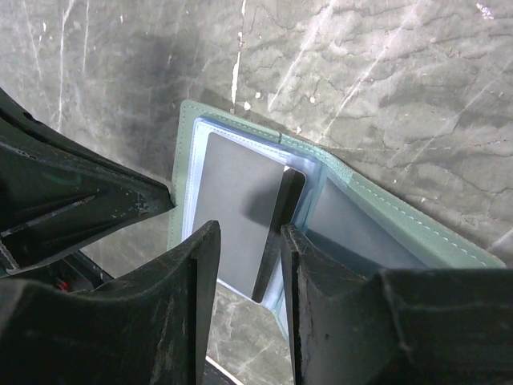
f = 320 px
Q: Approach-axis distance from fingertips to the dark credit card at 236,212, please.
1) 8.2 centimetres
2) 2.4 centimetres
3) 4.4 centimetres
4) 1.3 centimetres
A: 4
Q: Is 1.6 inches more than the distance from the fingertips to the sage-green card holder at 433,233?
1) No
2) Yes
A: 1
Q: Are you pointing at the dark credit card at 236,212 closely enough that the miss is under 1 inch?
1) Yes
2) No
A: 1
